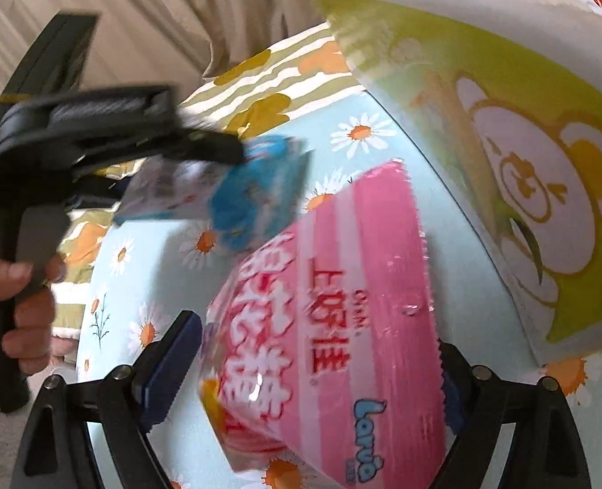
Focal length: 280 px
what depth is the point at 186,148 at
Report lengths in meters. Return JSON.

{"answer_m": 0.113}

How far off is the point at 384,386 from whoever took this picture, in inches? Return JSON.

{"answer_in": 2.5}

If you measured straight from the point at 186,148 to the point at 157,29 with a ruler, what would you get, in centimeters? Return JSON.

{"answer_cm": 133.1}

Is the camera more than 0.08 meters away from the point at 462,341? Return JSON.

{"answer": true}

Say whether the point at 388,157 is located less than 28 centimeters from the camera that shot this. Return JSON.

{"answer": true}

